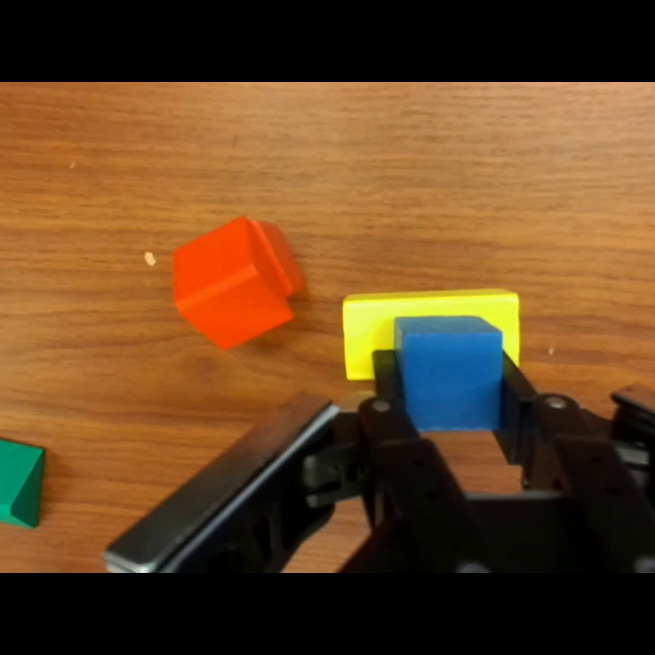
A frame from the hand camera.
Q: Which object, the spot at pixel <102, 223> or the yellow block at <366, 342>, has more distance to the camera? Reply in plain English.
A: The spot at pixel <102, 223> sits farther back.
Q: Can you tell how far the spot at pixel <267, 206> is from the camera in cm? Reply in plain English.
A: I'd say 20.0 cm.
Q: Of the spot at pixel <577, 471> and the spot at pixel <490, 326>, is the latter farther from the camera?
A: yes
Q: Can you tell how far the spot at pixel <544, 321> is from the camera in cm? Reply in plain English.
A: About 19.1 cm.
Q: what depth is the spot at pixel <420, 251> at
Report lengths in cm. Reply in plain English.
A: It's roughly 19.4 cm from the lens.
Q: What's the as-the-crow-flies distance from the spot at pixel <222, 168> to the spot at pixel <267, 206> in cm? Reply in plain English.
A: About 2.3 cm, straight-line.
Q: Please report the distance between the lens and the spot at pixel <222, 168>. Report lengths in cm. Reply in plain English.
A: Roughly 20.0 cm from the viewpoint.
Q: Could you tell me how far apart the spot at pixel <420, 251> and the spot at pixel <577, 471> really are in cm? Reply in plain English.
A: My estimate is 11.9 cm.
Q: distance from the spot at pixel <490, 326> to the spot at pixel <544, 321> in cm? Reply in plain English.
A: ~5.3 cm
